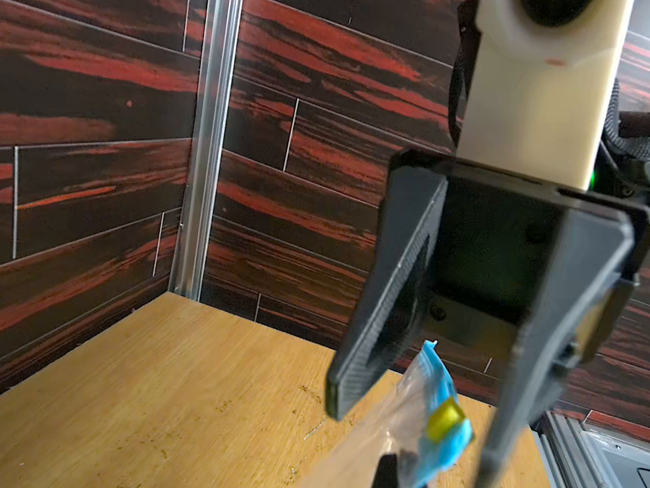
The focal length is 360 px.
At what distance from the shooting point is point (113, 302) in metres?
0.59

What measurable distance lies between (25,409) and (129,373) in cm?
9.9

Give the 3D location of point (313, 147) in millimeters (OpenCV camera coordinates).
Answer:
(-11, -145, 606)

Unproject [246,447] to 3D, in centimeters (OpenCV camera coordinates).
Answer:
(-9.0, 23.0, 44.9)

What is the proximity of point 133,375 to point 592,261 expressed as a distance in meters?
0.55

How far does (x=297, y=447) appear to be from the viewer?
0.46 metres

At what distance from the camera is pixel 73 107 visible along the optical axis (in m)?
0.43

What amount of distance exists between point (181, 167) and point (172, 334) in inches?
9.66

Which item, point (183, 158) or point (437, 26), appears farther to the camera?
point (183, 158)

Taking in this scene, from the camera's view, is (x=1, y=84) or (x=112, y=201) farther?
(x=112, y=201)

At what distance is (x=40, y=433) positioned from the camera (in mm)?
423

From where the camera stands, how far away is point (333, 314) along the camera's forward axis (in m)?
0.67

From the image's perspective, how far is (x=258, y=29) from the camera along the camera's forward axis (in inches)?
23.22

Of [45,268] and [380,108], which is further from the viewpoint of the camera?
[380,108]

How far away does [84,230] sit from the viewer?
0.49 metres

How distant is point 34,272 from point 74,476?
20.0 cm

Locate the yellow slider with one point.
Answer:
(446,419)

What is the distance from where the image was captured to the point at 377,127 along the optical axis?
0.57 meters
